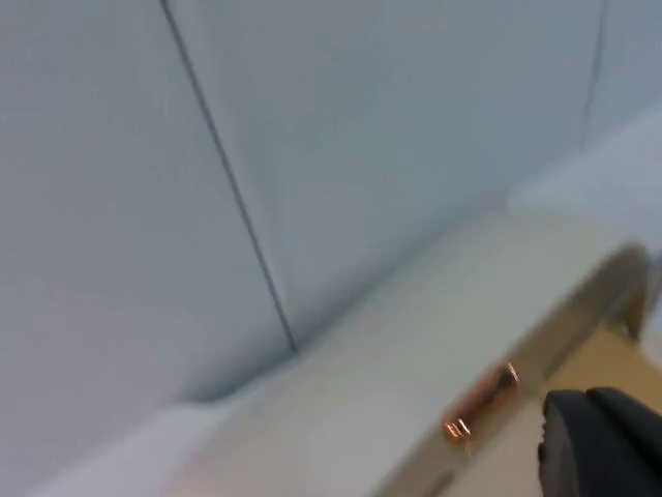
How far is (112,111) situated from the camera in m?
0.394

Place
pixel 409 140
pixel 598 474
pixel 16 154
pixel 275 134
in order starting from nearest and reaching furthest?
pixel 598 474 < pixel 16 154 < pixel 275 134 < pixel 409 140

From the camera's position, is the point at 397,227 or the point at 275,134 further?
the point at 397,227

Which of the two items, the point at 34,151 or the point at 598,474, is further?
the point at 34,151

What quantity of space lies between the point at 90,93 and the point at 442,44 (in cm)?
27.8

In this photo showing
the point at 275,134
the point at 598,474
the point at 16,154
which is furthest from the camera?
the point at 275,134

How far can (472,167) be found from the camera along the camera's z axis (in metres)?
0.646

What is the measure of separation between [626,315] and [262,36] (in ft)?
1.333

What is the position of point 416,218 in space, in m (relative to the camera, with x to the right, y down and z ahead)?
(0.083, -0.042, 0.649)

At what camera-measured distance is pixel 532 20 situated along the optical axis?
1.825 feet

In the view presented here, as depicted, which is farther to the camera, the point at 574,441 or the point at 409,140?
the point at 409,140

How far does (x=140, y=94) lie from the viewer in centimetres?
39.6

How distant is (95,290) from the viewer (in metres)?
0.482

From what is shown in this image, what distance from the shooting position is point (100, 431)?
1.920 ft

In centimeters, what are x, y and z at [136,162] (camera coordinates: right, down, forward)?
(-13.3, -6.6, 42.8)

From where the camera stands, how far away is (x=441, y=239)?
0.697m

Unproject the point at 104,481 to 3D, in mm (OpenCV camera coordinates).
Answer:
(-203, 196, 564)

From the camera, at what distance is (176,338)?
563 mm

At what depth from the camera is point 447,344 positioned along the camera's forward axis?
0.516m

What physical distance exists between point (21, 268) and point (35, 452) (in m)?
0.207

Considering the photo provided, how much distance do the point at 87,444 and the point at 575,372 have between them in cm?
44.2

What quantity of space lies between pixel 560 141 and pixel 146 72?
1.585 ft

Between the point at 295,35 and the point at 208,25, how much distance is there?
0.064 m
